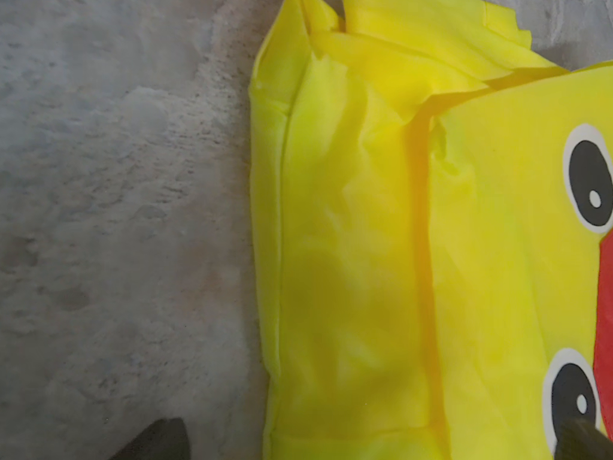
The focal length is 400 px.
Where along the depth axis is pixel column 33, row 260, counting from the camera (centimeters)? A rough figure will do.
10 cm
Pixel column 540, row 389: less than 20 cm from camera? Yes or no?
Yes
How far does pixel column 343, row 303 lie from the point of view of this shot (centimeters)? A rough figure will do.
10 cm
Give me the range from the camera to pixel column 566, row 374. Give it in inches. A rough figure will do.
6 in
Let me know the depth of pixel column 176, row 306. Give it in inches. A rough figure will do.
4 in
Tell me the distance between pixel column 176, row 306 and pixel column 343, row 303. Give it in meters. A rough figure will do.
0.04 m
